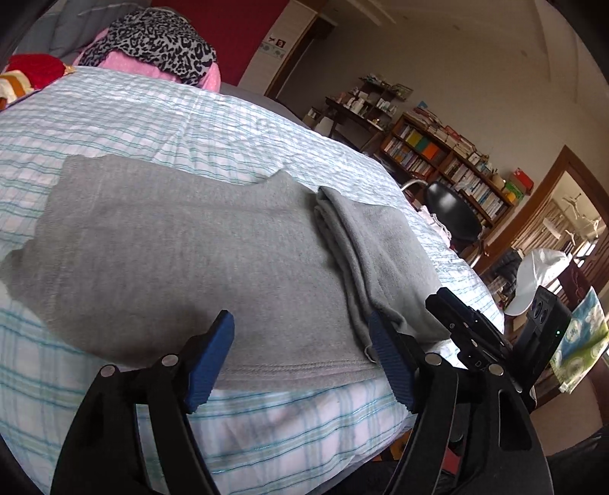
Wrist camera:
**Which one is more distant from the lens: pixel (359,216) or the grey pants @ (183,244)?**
Comparing the grey pants @ (183,244) and pixel (359,216), the more distant object is pixel (359,216).

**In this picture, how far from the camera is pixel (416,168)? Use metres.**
The depth of pixel (416,168) is 2.220 m.

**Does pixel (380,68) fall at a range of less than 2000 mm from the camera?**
no

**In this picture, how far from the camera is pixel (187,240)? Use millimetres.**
The z-distance from the camera to pixel (187,240) is 165 mm.

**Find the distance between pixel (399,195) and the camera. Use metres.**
Pixel (399,195) appears at a camera distance of 0.835 m.

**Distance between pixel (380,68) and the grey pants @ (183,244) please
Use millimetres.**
The distance of pixel (380,68) from the grey pants @ (183,244) is about 3971 mm.

